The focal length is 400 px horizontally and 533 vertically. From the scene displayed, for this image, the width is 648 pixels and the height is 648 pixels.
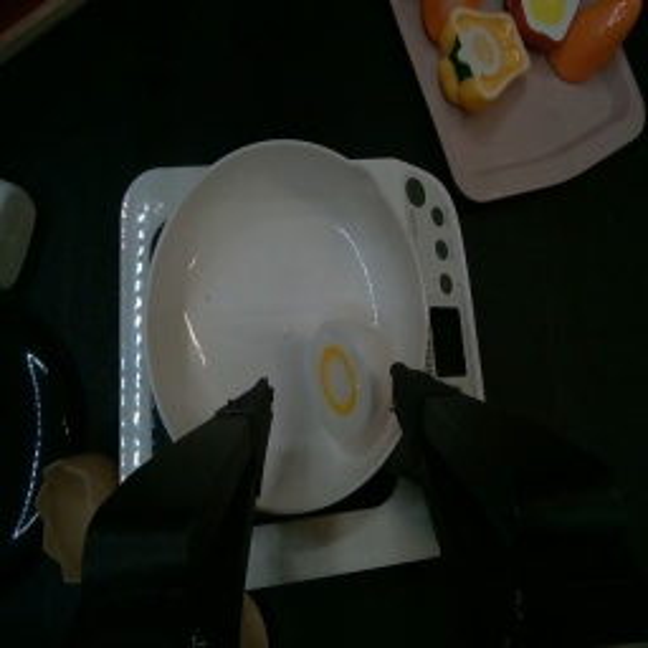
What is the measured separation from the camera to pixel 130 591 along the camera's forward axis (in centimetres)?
6.8

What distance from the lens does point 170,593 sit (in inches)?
2.71

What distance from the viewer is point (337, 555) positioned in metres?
0.176

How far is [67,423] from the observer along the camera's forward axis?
0.569 ft

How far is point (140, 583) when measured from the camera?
6.8cm

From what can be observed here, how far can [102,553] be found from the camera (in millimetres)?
69

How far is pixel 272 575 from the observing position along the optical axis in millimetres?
172

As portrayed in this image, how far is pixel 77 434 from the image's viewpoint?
173 millimetres
